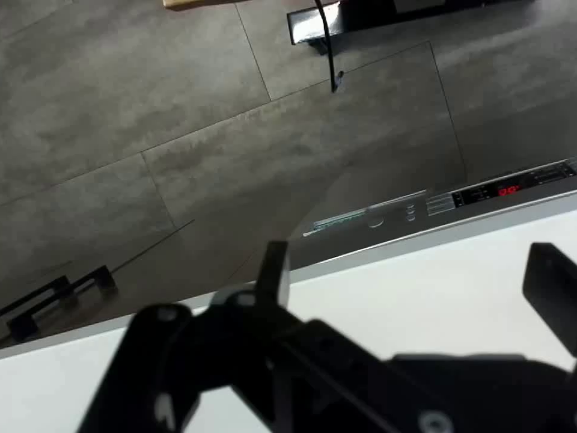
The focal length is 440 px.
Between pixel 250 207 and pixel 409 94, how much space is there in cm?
45.2

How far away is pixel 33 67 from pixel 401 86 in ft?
3.328

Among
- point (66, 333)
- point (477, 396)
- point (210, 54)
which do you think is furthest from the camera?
point (210, 54)

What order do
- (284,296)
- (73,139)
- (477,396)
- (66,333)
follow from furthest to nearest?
(73,139) → (66,333) → (284,296) → (477,396)

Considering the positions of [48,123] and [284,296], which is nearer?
[284,296]

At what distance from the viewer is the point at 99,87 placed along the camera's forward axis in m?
1.248

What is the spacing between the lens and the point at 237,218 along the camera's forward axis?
3.160 ft

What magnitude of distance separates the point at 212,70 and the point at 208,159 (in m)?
0.228

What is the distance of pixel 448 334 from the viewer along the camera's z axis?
41.3 cm

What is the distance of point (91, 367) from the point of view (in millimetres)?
550

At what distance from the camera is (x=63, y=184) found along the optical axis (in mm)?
1372

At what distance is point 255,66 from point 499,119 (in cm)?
59.3

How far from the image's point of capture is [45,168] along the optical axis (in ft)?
4.515

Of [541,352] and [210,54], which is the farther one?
[210,54]

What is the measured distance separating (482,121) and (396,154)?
204 mm

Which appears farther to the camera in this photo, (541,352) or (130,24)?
(130,24)

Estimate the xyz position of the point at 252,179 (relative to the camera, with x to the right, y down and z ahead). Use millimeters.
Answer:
(-93, -98, 1176)

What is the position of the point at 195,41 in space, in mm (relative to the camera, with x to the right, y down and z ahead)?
(-231, -439, 1130)

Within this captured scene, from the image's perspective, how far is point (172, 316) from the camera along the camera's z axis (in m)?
0.108

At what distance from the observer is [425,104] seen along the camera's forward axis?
1.001 metres

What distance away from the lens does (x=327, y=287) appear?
43.3cm

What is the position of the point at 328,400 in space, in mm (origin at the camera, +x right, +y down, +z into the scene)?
(7, 34, 81)

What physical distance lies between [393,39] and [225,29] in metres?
0.411
